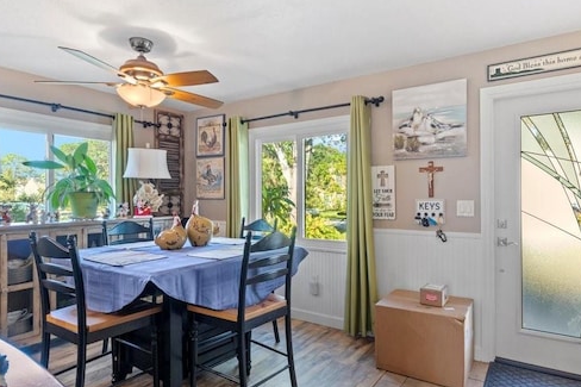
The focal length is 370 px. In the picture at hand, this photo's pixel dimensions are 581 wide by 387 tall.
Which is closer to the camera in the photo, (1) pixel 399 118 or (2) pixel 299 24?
(2) pixel 299 24

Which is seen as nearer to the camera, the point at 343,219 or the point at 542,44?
the point at 542,44

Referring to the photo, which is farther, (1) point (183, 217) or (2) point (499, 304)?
(1) point (183, 217)

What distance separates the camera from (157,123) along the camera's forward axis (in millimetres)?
4480

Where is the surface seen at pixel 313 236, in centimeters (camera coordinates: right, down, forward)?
(25, 44, 381)

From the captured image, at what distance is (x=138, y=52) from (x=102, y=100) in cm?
141

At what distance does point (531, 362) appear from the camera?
2.62 meters

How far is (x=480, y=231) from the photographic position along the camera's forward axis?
2.78 metres

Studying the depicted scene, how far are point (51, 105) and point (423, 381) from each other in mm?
3895

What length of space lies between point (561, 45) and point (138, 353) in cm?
356

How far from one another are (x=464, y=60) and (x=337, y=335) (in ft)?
8.48

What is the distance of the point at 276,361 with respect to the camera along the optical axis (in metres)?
2.86

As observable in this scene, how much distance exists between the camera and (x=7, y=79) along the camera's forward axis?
3.33m

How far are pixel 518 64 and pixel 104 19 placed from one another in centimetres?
283

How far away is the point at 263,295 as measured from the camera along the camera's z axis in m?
2.38

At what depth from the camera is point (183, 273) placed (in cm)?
204

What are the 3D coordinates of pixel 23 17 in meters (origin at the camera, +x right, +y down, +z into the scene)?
(-1.63, -1.08, 2.35)

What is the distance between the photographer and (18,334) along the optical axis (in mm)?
3090

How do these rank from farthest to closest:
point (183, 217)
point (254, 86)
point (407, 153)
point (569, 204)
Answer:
point (183, 217), point (254, 86), point (407, 153), point (569, 204)

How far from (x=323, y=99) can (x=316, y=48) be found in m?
0.88

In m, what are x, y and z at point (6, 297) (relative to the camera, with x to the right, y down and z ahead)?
(-2.17, 0.79, 2.99)

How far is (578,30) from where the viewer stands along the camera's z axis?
7.76ft

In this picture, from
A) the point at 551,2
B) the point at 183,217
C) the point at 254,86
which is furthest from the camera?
the point at 183,217
